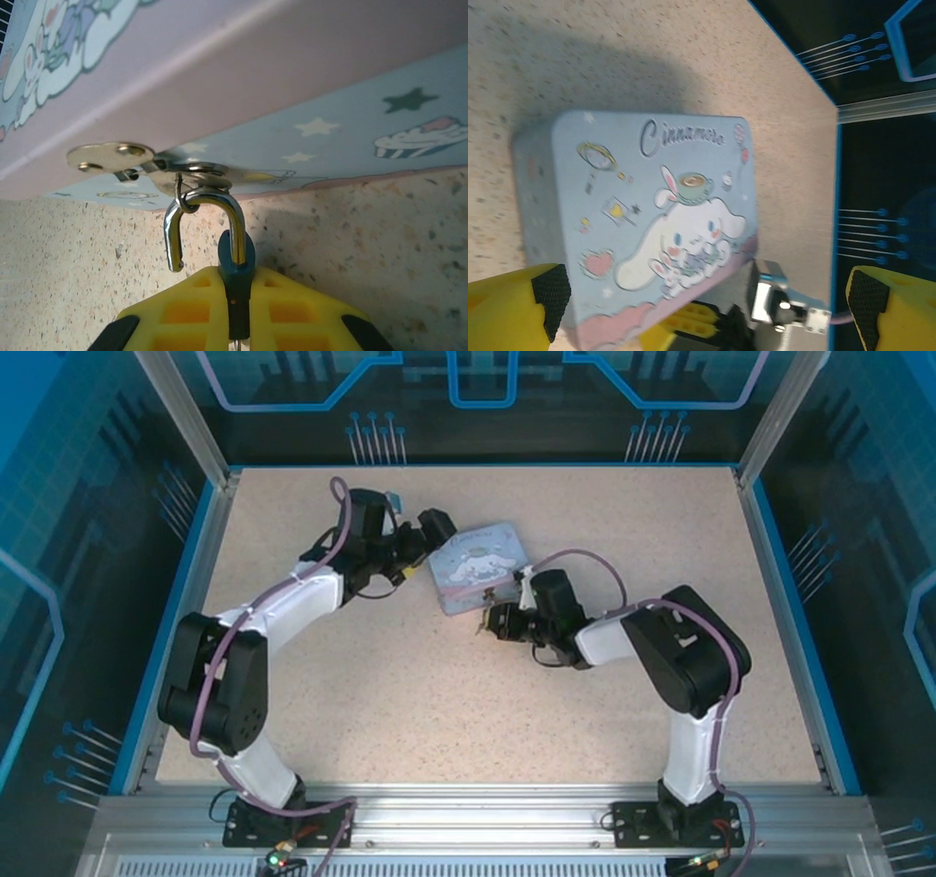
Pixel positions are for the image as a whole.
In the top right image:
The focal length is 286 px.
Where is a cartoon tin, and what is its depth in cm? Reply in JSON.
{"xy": [651, 220], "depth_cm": 17.2}
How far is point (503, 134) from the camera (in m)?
0.179
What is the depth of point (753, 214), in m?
0.260
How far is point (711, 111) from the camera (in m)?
0.336
